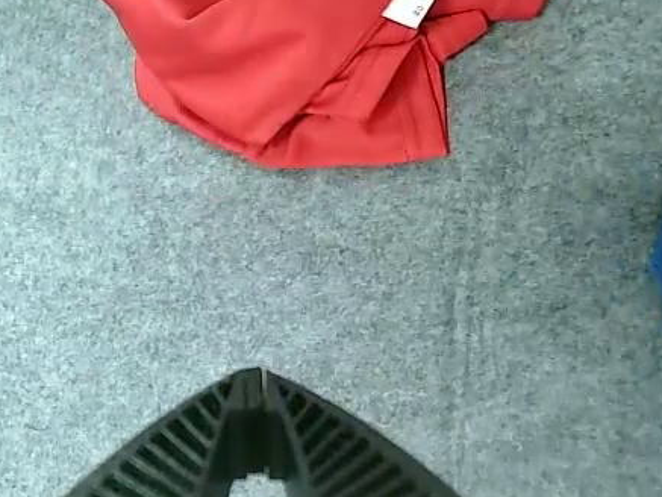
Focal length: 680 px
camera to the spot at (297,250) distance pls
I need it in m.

Around 0.319 m.

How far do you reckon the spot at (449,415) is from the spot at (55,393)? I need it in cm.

20.2 cm

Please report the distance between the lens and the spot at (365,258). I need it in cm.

Depth: 30.9 cm.

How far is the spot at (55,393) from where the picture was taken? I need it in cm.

Close to 34.8 cm.

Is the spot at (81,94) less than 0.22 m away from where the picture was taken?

Nope

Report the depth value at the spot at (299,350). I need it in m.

0.311 m, roughly.

